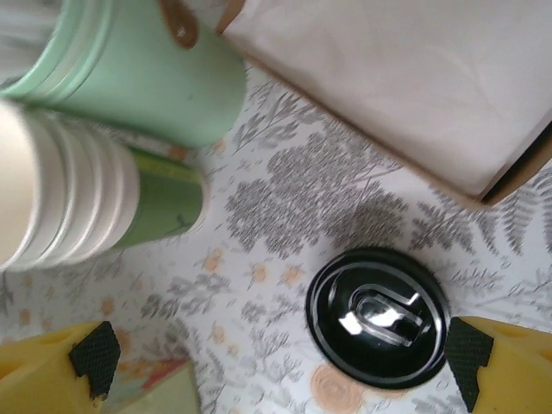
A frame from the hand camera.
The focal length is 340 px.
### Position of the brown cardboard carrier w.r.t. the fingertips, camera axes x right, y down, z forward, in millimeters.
(128, -61, 73)

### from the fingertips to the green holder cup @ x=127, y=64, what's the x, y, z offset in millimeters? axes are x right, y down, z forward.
(-84, -113, 88)

